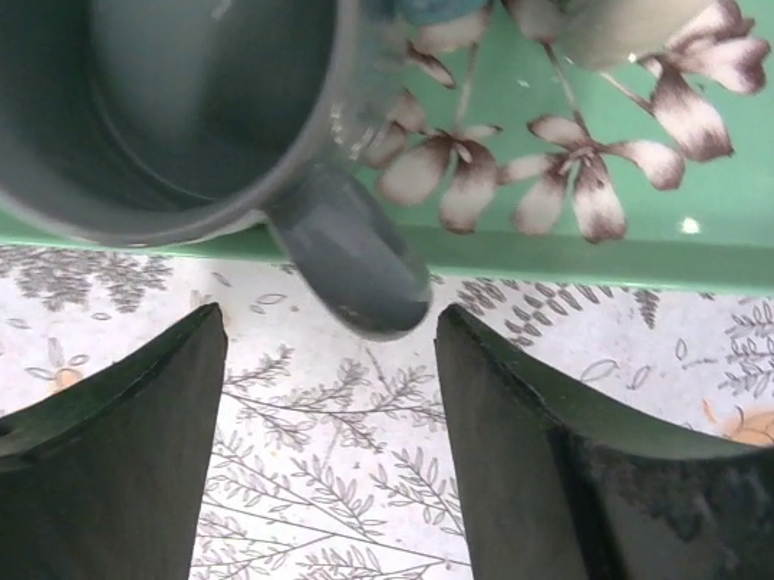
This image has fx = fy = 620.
Operator: Camera's view: is rightward or leftward the way to push the grey mug so it ends up touching the handle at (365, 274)? Answer in JSON.
Robot: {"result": "rightward"}
Operator: Is the gripper's horizontal pixel coordinate larger or smaller than the grey mug's, when x is measured from the left edge of the camera image? Answer in JSON.
Robot: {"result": "larger"}
